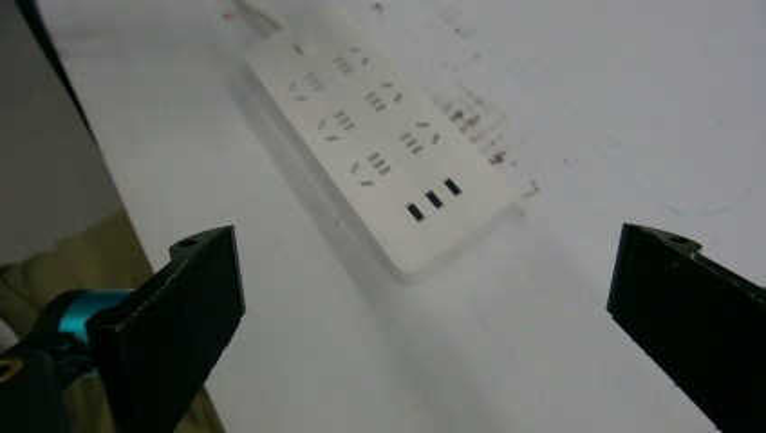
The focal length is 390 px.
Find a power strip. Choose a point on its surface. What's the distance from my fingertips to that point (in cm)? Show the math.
Where the fingertips would meet: at (413, 238), depth ≈ 11.2 cm
Power strip: at (427, 193), depth ≈ 23.9 cm
Forward = object depth - fingertip depth = 23.9 - 11.2 = 12.7 cm
Right of the fingertips ≈ 1.8 cm
Down from the fingertips ≈ -2.0 cm
Total distance = √(forward² + right² + down²) = √(12.7² + 1.8² + (-2.0)²) = 13.0 cm
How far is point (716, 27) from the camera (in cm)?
30.6
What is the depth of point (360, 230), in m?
0.26
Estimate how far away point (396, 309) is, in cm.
24.1
